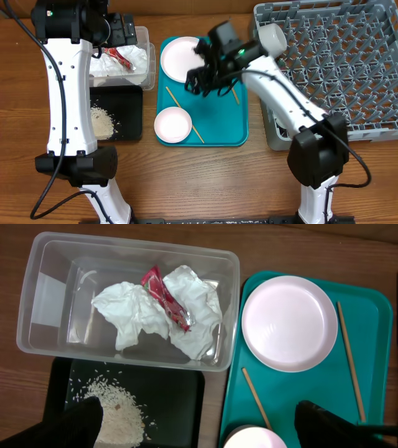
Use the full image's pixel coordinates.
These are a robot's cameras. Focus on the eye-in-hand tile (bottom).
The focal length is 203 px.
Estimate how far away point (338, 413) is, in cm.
39.7
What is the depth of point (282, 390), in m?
0.398
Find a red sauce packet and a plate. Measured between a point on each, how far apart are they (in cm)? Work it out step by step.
Red sauce packet: at (168, 298), depth: about 36.7 cm
Plate: at (289, 323), depth: about 40.7 cm
Offset across the image: about 24.2 cm
Depth offset = 40.7 - 36.7 = 4.0 cm
Straight-line distance = sqrt(offset across the image^2 + depth offset^2) = sqrt(24.2^2 + 4.0^2) = 24.5 cm
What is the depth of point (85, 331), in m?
0.396
